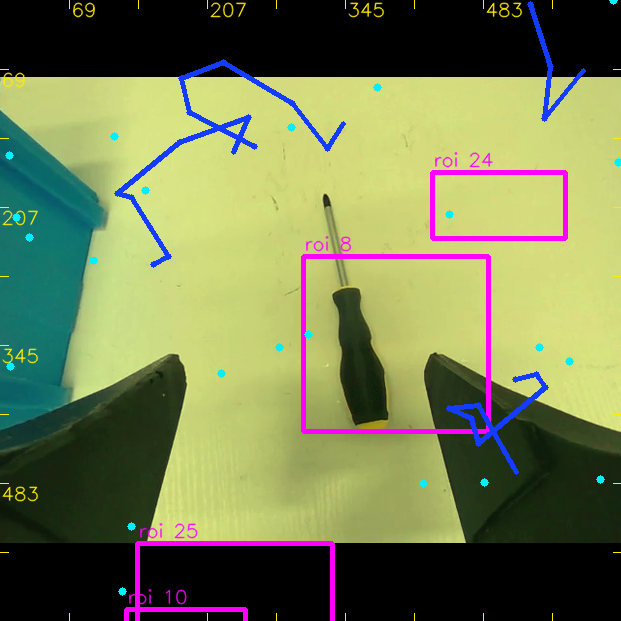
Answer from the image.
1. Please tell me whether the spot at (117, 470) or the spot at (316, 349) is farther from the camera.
The spot at (316, 349)
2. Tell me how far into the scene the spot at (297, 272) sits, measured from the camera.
0.279 metres
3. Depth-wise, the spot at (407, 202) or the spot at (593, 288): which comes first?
The spot at (593, 288)
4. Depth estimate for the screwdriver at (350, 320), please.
0.253 metres
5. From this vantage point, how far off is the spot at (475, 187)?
0.272 metres
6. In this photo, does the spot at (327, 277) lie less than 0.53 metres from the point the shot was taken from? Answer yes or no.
Yes
